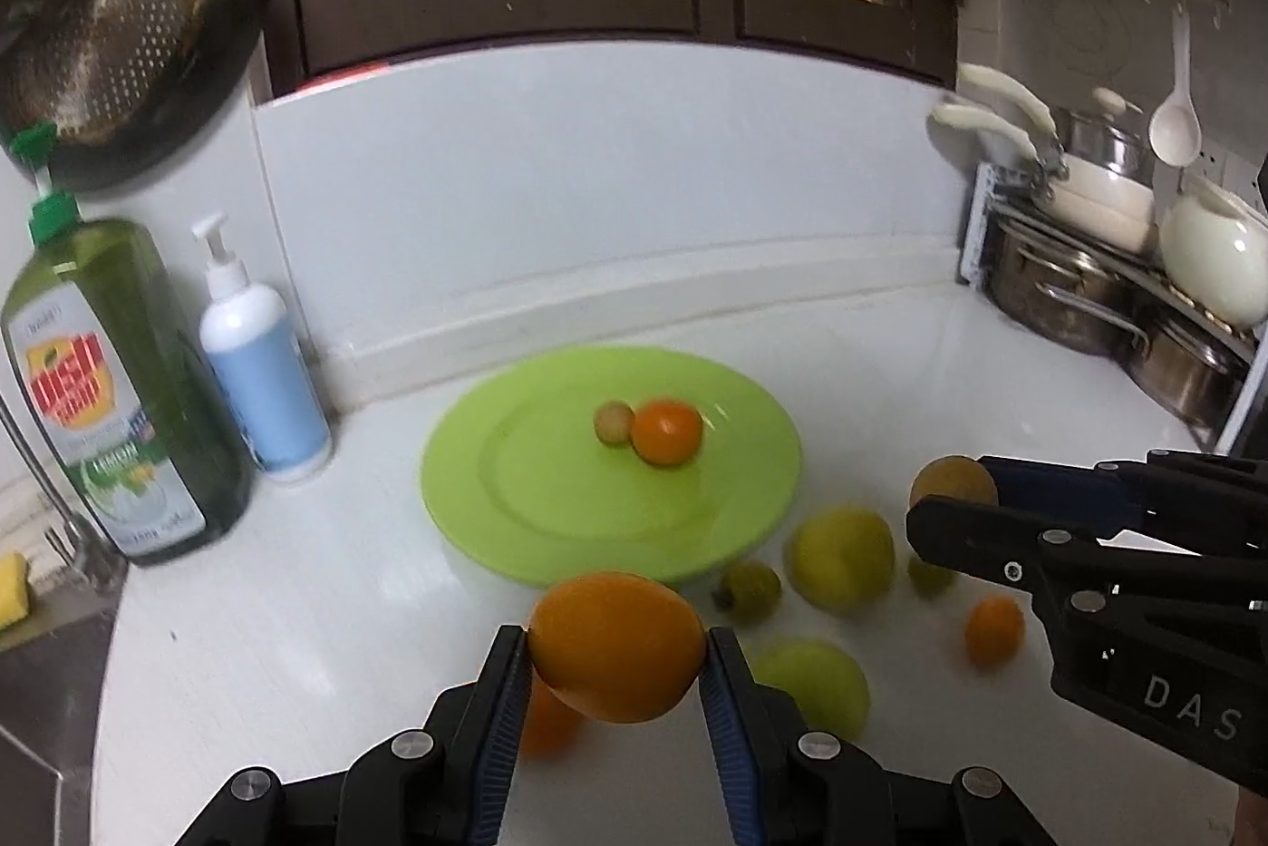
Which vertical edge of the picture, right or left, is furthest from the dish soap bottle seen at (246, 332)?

Right

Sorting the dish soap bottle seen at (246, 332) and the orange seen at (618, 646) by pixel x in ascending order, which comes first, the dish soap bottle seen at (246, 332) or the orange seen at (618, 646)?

The dish soap bottle

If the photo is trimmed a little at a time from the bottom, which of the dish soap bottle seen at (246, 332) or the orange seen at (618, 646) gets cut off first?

The orange

